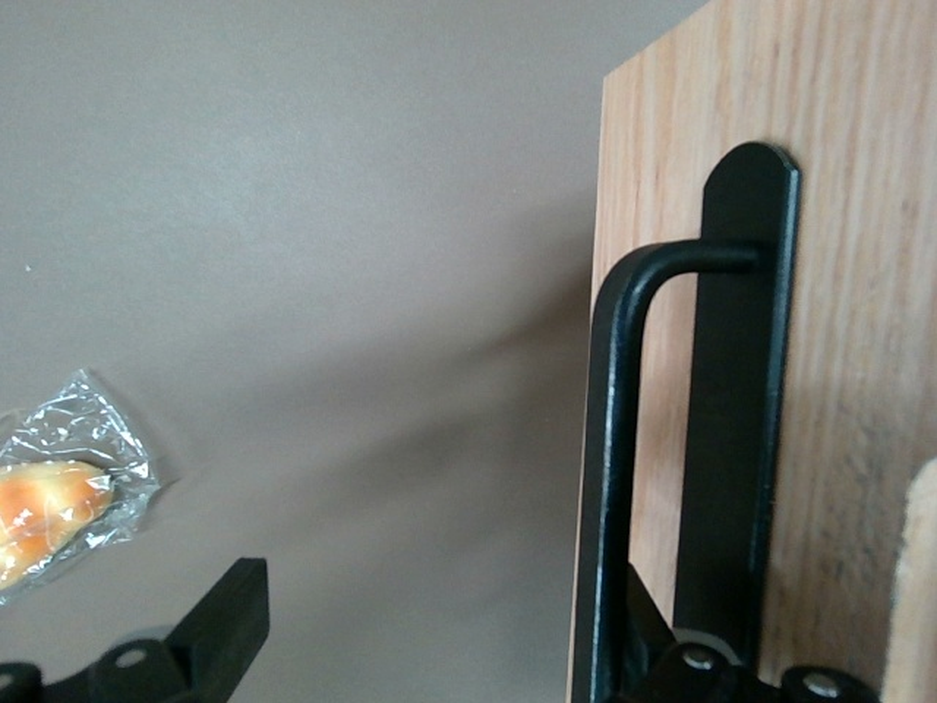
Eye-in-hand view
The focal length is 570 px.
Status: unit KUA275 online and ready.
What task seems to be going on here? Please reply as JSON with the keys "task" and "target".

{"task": "gripping or approaching a handle", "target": "black handle on a wooden board"}

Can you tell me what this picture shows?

A black handle mounted on a light wooden board stands over a plain grey surface, with a golden-brown item in clear plastic wrap at the left and black gripper fingers along the bottom edge.

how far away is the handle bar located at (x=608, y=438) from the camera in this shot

About 11.9 cm

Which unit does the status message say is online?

KUA275

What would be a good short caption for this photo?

Gripper at a black handle

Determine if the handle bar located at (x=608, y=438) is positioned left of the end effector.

No

